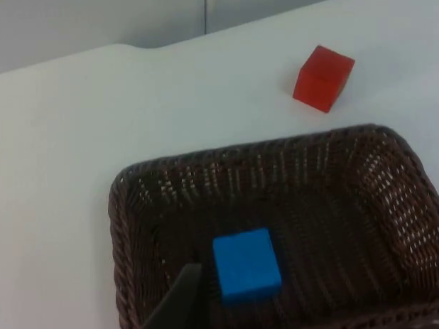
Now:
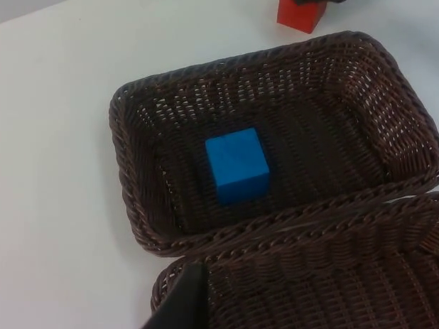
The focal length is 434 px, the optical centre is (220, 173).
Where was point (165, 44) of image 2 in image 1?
[175, 113]
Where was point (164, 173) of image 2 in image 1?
[163, 261]
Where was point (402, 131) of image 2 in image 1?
[425, 239]
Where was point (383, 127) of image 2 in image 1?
[403, 230]
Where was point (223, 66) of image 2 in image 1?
[236, 153]
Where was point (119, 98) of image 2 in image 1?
[122, 180]
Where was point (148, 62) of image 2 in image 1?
[155, 132]
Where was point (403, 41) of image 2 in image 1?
[424, 130]
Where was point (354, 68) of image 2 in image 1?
[375, 162]
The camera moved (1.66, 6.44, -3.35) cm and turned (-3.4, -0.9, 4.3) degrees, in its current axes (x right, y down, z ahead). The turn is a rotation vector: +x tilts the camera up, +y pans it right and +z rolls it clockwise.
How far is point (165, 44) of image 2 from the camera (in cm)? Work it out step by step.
Same point in image 1: (175, 113)
Lens distortion: small
With the camera's turn undone = (175, 113) rotated by (3.4, 0.9, -4.3) degrees = (176, 90)
Parallax in y = 90 - 44 = 46 px
Pixels from centre = 90 - 173 = -83 px
Depth = (focal length * move down - pixels from centre * move ahead) / parallax = (434 * 6.44 - (-83) * (-3.35)) / 46 = (2794.96 - 278.05) / 46 = 2516.91 / 46 = 54.7 cm
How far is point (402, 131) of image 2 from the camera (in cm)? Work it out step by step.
Same point in image 1: (425, 239)
Lens distortion: small
With the camera's turn undone = (425, 239) rotated by (3.4, 0.9, -4.3) degrees = (436, 197)
Parallax in y = 197 - 131 = 66 px
Pixels from centre = 197 - 173 = 24 px
Depth = (focal length * move down - pixels from centre * move ahead) / parallax = (434 * 6.44 - 24 * (-3.35)) / 66 = (2794.96 - (-80.4)) / 66 = 2875.36 / 66 = 43.6 cm
